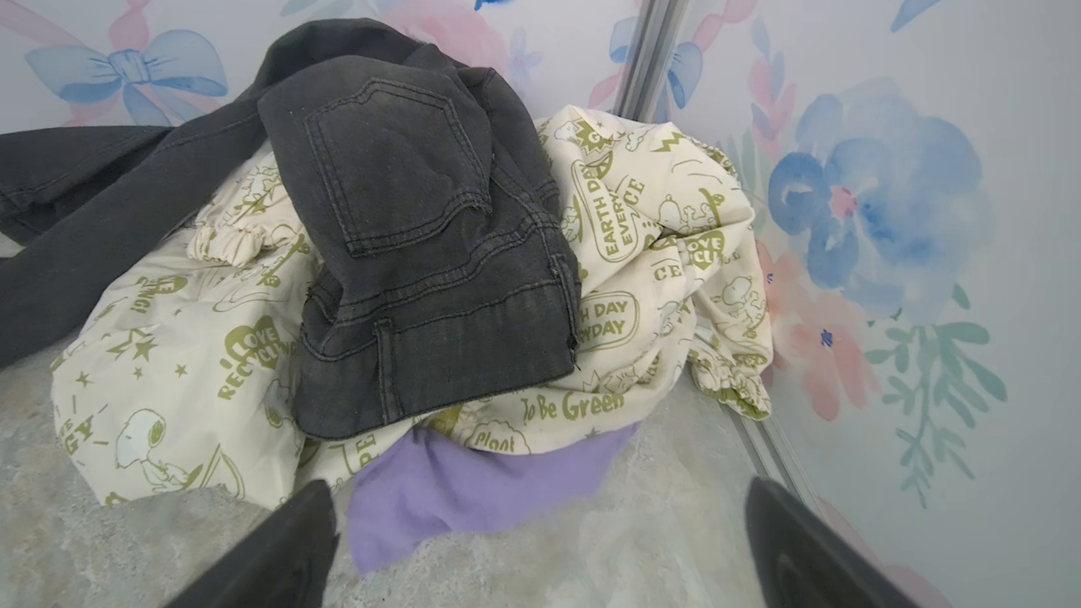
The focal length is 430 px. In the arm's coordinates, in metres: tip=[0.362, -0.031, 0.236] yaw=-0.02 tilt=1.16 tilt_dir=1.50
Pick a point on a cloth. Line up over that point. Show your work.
Cloth: pixel (491, 495)
Where the gripper would land: (496, 590)
Error right in the picture ~ -0.007 m
Error up in the picture ~ 0.042 m
Picture right, in the arm's axes = (cos(yaw), sin(yaw)) = (cos(-0.02), sin(-0.02)) = (1.000, -0.020)
Picture up, in the arm's axes = (-sin(yaw), cos(yaw)) = (0.020, 1.000)
Move = error right * picture right + error up * picture up = -0.007 * (1.000, -0.020) + 0.042 * (0.020, 1.000) = (-0.006, 0.042) m
Goal = tip + move = (0.362, -0.031) + (-0.006, 0.042) = (0.356, 0.011) m
Length of the move = sqrt((-0.006)**2 + 0.042**2) = 0.042 m
Lined up before the move (within 0.02 m)? 0.042 >= 0.02, so no
